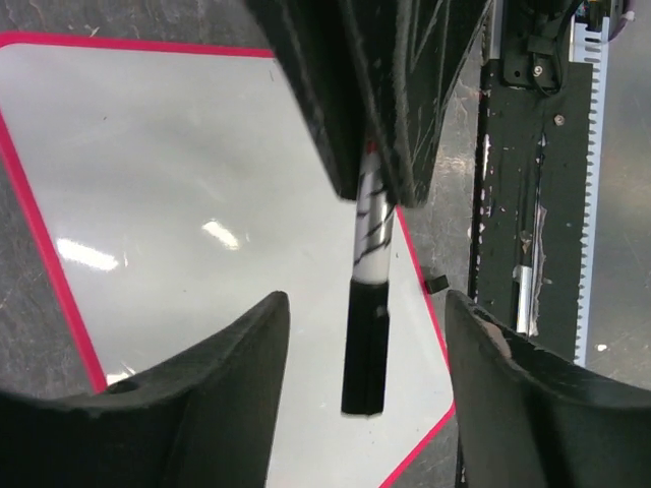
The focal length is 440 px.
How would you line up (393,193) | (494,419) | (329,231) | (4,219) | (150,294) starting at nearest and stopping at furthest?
(494,419)
(393,193)
(150,294)
(329,231)
(4,219)

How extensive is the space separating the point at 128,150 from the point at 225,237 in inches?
2.89

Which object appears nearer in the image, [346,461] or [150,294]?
[150,294]

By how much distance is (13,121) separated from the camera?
0.23 metres

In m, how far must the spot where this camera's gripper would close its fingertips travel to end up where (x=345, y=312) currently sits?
0.20

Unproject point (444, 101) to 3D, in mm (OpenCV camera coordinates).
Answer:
(30, -37, 110)

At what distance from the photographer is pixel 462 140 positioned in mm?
436

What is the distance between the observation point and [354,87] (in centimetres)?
9.6

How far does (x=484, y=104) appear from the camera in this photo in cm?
43.9

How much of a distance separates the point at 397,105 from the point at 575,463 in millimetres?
69

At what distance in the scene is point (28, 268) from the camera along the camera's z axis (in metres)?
0.43

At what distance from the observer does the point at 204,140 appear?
0.959 ft

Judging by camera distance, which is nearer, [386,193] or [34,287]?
[386,193]

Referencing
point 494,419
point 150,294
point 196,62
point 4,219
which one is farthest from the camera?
point 4,219

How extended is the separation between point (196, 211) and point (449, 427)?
33.9 cm

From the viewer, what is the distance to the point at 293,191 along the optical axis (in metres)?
0.33

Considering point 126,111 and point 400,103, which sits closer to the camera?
point 400,103

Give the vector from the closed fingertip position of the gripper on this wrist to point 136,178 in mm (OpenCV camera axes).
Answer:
(-119, -56, 111)

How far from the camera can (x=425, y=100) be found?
0.10m

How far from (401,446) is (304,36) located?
0.35 metres

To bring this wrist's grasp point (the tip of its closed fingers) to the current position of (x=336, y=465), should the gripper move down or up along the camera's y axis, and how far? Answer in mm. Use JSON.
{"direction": "down", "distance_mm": 137}

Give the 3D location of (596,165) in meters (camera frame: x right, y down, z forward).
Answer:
(0.287, -0.084, 0.437)

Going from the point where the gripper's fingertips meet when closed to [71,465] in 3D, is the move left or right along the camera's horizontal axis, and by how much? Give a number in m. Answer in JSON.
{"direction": "left", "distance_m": 0.040}

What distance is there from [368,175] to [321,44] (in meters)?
0.03

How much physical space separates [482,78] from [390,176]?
0.40m

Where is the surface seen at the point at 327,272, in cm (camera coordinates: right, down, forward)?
(0.2, 2.2, 34.0)

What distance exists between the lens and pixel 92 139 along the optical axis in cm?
24.8
